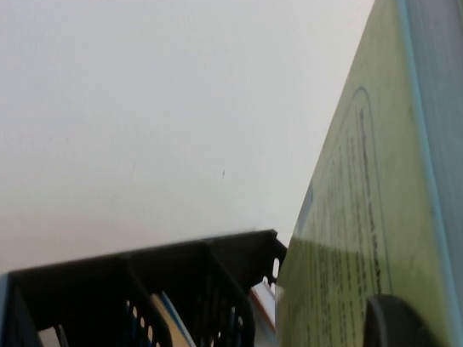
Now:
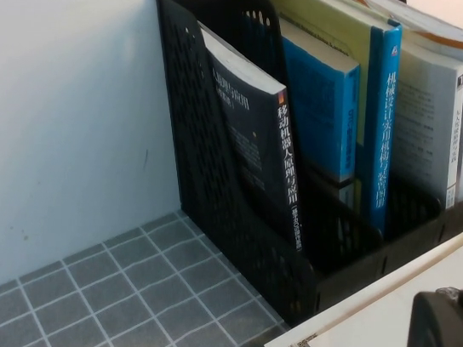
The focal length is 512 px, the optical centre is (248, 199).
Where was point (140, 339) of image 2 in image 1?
out of view
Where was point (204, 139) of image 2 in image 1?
out of view
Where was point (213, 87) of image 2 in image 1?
out of view
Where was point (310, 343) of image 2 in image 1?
out of view
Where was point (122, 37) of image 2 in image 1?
out of view
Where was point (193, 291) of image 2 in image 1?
out of view
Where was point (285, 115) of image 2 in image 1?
out of view
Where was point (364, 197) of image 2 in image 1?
out of view
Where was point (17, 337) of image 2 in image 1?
out of view
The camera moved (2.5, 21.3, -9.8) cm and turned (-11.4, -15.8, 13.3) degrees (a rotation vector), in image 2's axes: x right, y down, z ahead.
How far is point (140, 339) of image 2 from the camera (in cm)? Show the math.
Match in image 1: out of view, so can't triangulate
Depth by eye ≈ 52.7 cm
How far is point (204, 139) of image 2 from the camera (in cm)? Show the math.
Match in image 1: out of view, so can't triangulate
Depth by eye ≈ 54.5 cm
